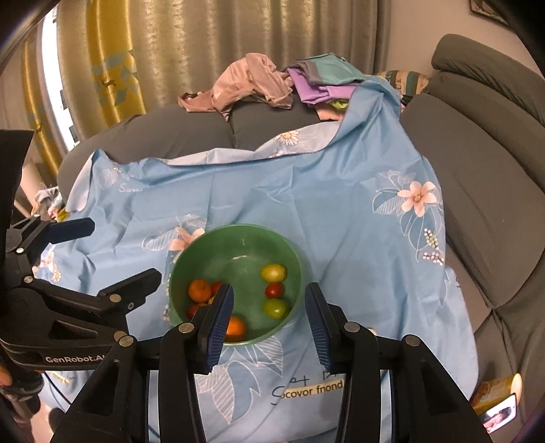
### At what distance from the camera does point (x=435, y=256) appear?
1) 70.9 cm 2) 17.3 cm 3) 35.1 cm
3

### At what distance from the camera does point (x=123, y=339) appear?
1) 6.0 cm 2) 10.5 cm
1

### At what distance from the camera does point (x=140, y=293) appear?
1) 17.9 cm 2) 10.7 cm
2

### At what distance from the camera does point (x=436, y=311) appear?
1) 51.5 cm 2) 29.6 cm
2

